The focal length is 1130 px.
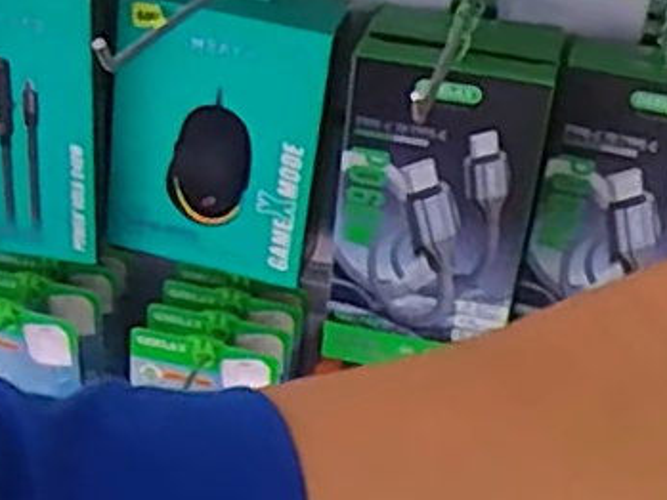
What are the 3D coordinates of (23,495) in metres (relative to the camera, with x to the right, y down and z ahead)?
(-0.060, 0.047, 0.219)

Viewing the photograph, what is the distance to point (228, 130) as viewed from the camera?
1.892 feet

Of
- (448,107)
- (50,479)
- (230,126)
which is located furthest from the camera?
(230,126)

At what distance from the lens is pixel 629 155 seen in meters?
0.537

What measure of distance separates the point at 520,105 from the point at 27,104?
0.805 feet

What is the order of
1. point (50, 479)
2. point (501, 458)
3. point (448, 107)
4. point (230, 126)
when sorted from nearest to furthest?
point (50, 479), point (501, 458), point (448, 107), point (230, 126)

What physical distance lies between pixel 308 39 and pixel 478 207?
0.116 meters

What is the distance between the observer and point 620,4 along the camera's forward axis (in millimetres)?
559

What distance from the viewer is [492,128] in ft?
1.711

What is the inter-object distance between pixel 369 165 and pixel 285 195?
6.4cm

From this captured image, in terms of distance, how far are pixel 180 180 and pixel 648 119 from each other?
23.7 centimetres

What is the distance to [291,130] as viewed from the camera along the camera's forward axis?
0.572m

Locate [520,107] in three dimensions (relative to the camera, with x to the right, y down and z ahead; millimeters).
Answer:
(86, -65, 516)

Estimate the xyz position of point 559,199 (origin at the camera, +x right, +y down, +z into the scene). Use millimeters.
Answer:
(111, -25, 558)

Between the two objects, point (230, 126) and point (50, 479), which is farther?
point (230, 126)

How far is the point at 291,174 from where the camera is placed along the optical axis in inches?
22.89

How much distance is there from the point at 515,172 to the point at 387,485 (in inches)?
12.22

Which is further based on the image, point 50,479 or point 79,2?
point 79,2

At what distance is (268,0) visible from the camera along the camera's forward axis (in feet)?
1.864

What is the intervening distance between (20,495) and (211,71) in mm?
368

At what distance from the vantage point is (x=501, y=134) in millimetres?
522

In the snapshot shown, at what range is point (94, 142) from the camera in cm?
57.6
